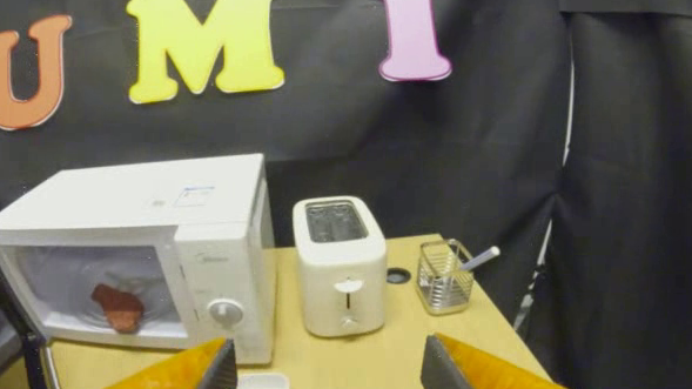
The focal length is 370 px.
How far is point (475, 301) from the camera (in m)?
0.594
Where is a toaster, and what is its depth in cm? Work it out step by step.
Pixel: (338, 237)
Opposite edges: (299, 270), (385, 260)
Span in pixels = √((385 − 299)² + (270 − 260)²) = 87 px
Physical span ≈ 12.0 cm
Depth = focal length × physical span ÷ span in pixels = 370 × 12.0 ÷ 87 = 51.0 cm
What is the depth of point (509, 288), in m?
1.045
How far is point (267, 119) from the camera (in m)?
0.829
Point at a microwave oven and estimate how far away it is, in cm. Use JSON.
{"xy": [119, 261], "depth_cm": 64.9}
